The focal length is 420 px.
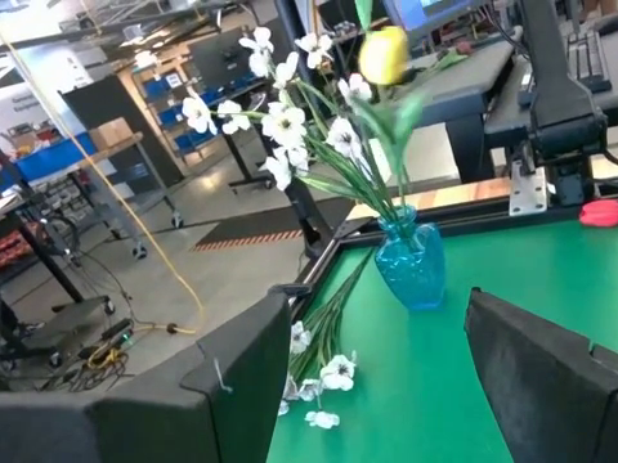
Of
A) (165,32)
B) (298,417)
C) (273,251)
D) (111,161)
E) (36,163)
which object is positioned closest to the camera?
(298,417)

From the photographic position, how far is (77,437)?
3.7cm

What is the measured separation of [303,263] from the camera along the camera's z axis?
258.6 cm

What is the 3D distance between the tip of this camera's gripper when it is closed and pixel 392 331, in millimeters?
407

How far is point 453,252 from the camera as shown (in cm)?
58.0

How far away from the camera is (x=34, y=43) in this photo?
475.5cm

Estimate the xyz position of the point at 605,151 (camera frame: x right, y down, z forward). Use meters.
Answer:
(0.373, -0.102, 0.492)

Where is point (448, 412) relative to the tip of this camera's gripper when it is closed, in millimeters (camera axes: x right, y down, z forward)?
(109, 146, 261)

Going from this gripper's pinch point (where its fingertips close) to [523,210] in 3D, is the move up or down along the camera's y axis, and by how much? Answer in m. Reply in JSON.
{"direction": "up", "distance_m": 0.050}

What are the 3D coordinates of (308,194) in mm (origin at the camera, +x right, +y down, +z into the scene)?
(1, -222, 2540)

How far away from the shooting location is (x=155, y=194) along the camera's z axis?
444.1 cm

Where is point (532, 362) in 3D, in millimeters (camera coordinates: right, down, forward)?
(41, 24, 72)

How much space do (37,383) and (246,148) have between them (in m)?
3.321

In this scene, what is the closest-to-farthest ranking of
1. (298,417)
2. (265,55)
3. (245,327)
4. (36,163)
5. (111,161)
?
(245,327) < (265,55) < (298,417) < (36,163) < (111,161)

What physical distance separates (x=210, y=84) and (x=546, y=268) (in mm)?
3793

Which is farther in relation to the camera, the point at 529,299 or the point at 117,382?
the point at 117,382

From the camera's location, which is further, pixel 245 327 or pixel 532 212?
pixel 532 212

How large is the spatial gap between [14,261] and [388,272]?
4948mm

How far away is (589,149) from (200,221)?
12.850 feet

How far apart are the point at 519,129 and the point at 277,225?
260.3cm

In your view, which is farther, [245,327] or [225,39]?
[225,39]

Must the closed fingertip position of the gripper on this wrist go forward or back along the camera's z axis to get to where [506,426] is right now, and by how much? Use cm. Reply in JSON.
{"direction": "back", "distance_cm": 2.6}

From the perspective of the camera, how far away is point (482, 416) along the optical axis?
0.351 metres

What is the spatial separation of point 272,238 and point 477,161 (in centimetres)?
232.6

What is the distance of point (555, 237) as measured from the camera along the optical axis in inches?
20.15

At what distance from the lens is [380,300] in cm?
55.7

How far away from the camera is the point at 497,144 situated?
2.637 feet
